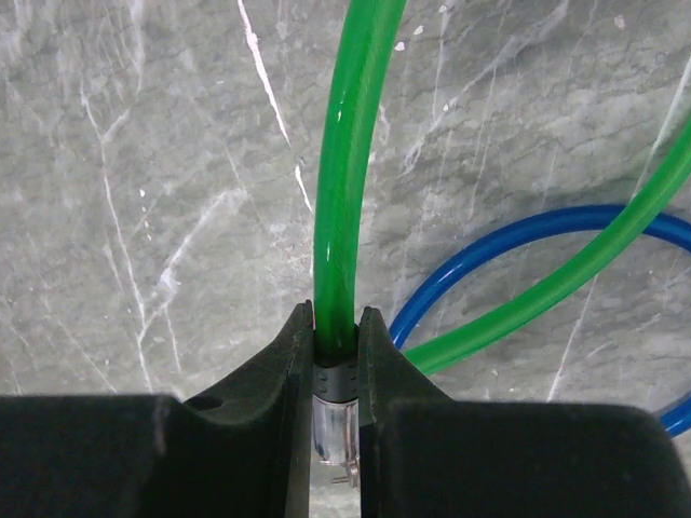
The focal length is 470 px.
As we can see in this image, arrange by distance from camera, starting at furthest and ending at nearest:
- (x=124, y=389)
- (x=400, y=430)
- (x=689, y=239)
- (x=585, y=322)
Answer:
1. (x=124, y=389)
2. (x=585, y=322)
3. (x=689, y=239)
4. (x=400, y=430)

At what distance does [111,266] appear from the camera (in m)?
0.319

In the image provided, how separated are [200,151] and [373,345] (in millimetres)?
198

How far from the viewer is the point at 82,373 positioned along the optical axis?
14.97 inches

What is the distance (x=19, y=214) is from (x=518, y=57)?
319 millimetres

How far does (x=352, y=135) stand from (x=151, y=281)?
0.821ft

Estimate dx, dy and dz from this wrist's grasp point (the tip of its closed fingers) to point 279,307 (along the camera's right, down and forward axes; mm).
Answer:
(-41, 13, 155)

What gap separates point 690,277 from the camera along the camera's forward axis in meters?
0.237

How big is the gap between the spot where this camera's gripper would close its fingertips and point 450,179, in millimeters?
122

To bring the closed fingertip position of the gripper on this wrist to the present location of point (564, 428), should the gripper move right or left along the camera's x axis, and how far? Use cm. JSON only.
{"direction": "right", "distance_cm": 1.6}

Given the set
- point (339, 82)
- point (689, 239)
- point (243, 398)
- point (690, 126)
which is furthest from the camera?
point (689, 239)

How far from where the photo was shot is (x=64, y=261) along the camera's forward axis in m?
0.326

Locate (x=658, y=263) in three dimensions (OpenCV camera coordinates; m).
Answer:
(0.163, 0.003, 0.237)

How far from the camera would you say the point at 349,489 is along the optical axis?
1.244ft

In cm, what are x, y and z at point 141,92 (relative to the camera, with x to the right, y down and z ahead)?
(-11.0, -9.0, 25.5)

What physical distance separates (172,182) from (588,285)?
243 millimetres

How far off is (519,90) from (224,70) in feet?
0.479

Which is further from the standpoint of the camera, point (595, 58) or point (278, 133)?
point (278, 133)

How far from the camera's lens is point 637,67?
0.199 metres

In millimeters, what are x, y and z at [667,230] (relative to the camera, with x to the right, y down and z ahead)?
(156, -14, 220)

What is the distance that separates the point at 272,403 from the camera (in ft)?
0.238

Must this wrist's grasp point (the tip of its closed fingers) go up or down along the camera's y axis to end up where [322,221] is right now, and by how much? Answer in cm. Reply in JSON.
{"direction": "up", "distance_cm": 2.7}

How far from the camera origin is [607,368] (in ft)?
0.896

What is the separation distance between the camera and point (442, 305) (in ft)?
0.910

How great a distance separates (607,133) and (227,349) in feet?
0.874

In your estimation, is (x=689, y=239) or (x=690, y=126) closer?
(x=690, y=126)

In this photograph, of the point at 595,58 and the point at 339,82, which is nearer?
the point at 339,82
